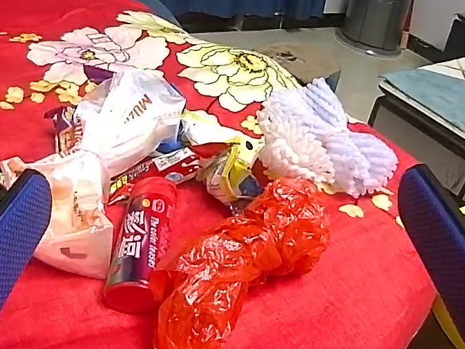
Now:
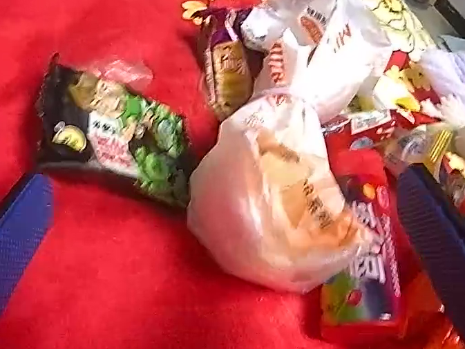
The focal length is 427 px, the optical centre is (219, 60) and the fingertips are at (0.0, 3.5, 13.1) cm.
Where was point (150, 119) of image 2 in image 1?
[3, 180]
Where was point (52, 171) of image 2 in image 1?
out of view
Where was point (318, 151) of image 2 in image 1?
[92, 178]
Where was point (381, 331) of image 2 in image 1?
[138, 291]
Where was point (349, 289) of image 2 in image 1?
[115, 265]
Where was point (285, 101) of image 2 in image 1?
[75, 153]
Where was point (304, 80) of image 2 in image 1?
[91, 138]
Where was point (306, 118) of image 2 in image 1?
[85, 160]
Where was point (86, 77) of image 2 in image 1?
out of view
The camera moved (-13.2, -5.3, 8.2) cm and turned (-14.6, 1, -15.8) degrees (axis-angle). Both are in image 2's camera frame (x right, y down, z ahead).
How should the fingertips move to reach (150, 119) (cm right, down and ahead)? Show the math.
In image 1: (3, 180)
Lens distortion: too large to triangulate
Depth: about 18.2 cm
Right of the camera = (x - centre x) * depth / focal length = (150 - 219) * 18.2 / 427 = -2.9 cm
Down from the camera = (y - centre y) * depth / focal length = (119 - 60) * 18.2 / 427 = 2.5 cm
Offset = (right, down, depth) - fingertips = (-2.9, 2.5, 18.2) - (0.0, 3.5, 13.1) = (-2.9, -1.0, 5.1) cm
Between the fingers? no
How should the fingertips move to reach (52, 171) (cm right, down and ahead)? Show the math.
In image 1: out of view, so can't triangulate
Depth: about 14.5 cm
Right of the camera: about -6.2 cm
Down from the camera: about 4.1 cm
Offset = (right, down, depth) - fingertips = (-6.2, 4.1, 14.5) - (0.0, 3.5, 13.1) = (-6.2, 0.6, 1.4) cm
Between the fingers? no
